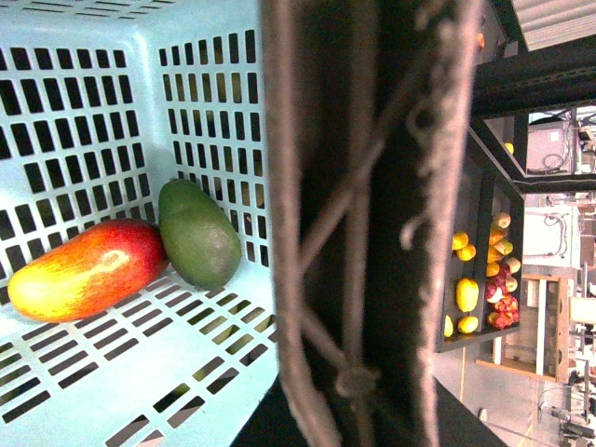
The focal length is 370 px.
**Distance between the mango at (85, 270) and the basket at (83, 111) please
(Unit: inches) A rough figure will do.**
Best guess: 5 inches.

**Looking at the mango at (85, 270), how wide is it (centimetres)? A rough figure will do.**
I'd put it at 6 centimetres.

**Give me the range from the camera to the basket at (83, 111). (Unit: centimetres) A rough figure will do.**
Looks like 27 centimetres.

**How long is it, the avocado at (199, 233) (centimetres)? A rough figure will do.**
I'd say 9 centimetres.

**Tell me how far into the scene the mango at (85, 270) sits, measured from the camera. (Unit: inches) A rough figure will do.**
Close to 10 inches.

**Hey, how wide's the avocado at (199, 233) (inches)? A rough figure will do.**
That'd be about 2 inches.

